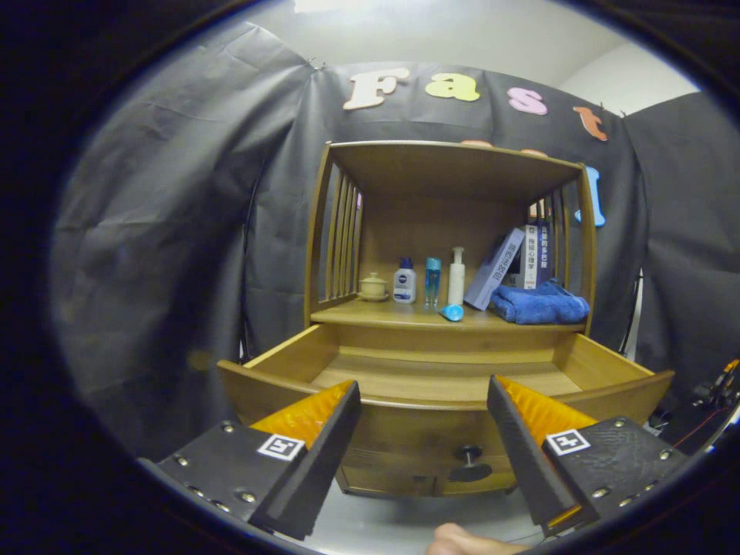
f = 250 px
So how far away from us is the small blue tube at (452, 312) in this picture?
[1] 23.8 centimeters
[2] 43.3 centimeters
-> 2
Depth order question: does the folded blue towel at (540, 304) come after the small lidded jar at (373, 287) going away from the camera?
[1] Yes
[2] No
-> 2
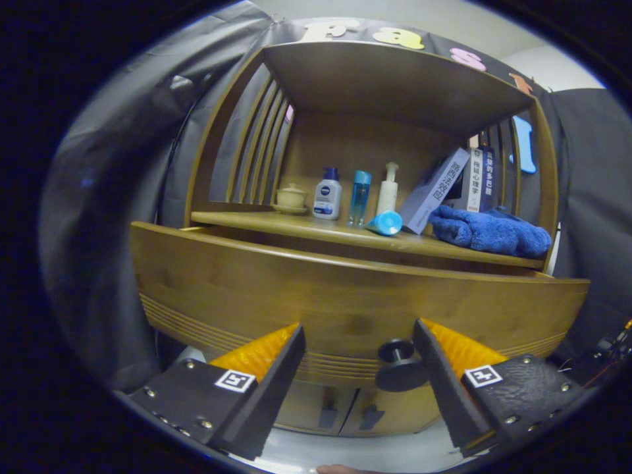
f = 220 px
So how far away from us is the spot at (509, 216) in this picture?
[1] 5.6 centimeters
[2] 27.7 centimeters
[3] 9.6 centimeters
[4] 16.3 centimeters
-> 2
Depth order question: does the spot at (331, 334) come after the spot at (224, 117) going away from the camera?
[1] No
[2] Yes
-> 1
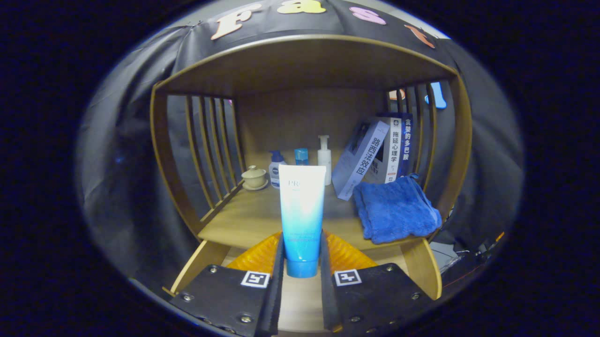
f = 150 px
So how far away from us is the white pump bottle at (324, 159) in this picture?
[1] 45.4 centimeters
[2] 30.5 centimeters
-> 1
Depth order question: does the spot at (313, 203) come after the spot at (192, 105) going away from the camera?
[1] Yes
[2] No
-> 2
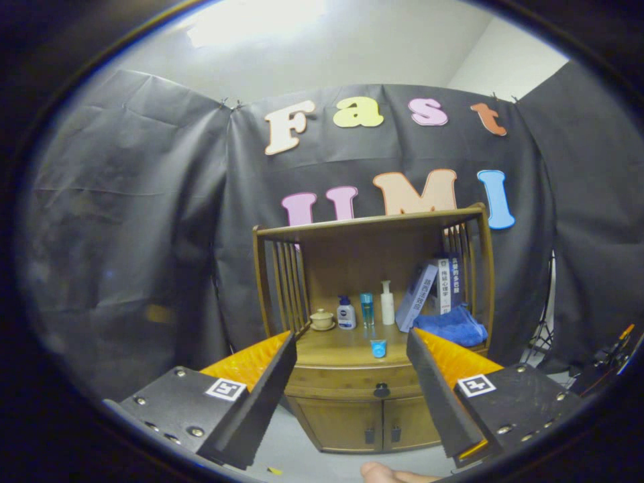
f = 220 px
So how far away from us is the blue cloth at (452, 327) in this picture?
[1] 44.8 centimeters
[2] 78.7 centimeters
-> 1
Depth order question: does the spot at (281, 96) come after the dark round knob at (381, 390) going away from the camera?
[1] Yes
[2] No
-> 1
